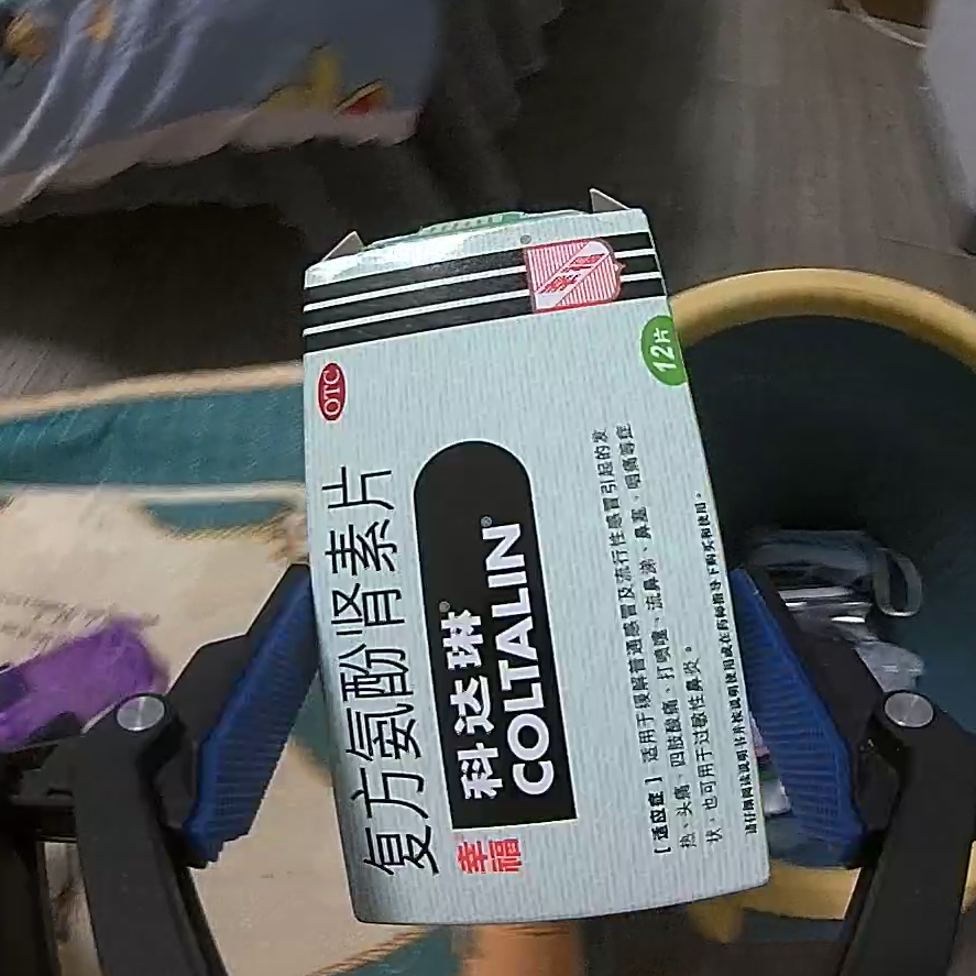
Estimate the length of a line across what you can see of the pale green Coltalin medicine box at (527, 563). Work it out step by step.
True size ≈ 6.6 cm
Edges: (316, 594), (719, 536)
Size in pixels = √((719 - 316)² + (594 - 536)²) = 407 px
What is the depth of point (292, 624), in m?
0.097
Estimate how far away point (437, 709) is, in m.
0.097
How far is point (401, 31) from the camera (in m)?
0.320
